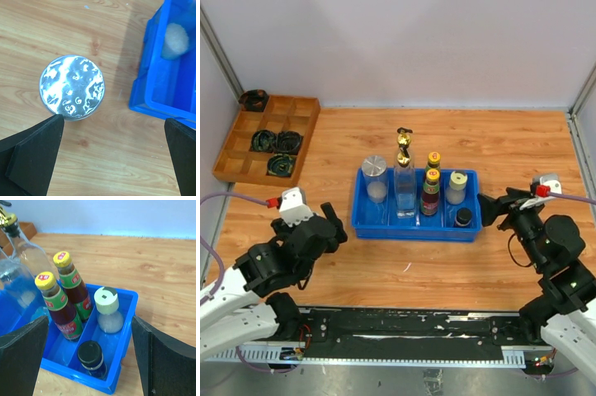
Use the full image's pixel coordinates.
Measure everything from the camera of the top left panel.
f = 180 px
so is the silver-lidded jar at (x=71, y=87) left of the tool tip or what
yep
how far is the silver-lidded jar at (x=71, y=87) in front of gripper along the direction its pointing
around 0.023 metres
